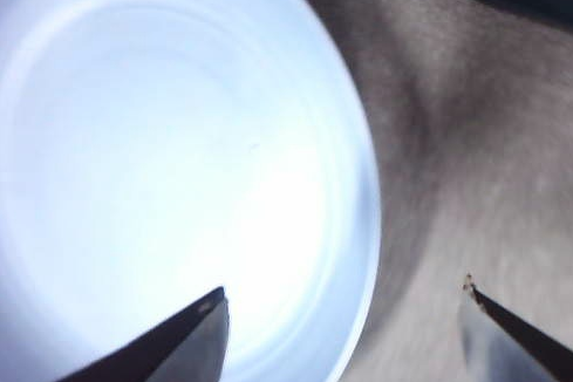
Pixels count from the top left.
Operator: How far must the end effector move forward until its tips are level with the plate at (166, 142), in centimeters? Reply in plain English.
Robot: Ignoring sideways offset, the plate at (166, 142) is ahead of the fingertips along the gripper's pointing direction by 9.2 centimeters.
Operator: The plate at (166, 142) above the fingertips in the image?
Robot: Yes.
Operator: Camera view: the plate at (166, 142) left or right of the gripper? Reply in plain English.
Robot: With respect to the fingers, the plate at (166, 142) is located on the left.
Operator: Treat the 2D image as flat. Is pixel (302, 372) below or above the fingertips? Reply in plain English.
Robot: In the 2D image, pixel (302, 372) is below the fingertips.
